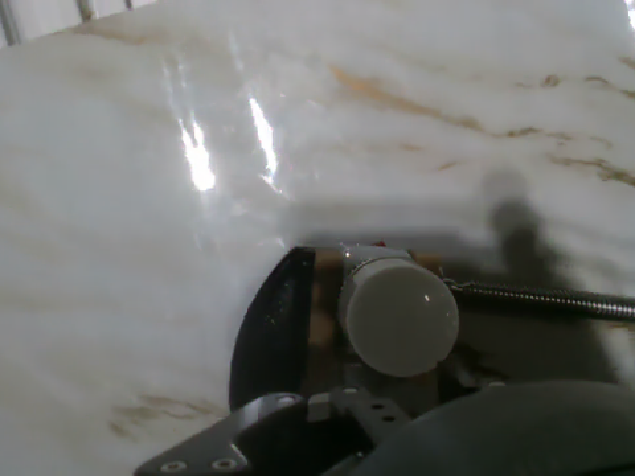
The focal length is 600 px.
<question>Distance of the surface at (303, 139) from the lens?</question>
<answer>~35.3 cm</answer>
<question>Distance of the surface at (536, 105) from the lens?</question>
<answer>~36.0 cm</answer>
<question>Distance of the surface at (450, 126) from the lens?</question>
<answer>~35.8 cm</answer>
